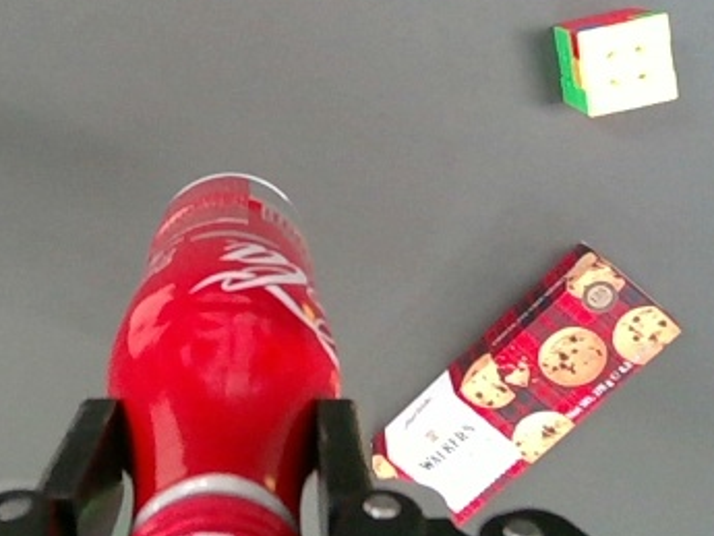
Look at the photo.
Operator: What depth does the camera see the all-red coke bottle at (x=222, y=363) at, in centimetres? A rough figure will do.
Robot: approx. 16 cm
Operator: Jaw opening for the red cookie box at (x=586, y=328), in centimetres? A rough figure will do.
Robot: approx. 9 cm
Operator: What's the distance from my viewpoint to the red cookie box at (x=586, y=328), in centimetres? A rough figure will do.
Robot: approx. 57 cm
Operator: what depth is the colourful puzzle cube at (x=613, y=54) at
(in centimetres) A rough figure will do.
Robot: approx. 51 cm
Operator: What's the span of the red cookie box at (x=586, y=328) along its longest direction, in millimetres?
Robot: approx. 217 mm
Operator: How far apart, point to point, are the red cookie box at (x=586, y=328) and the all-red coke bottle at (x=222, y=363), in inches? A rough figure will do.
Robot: approx. 19 in
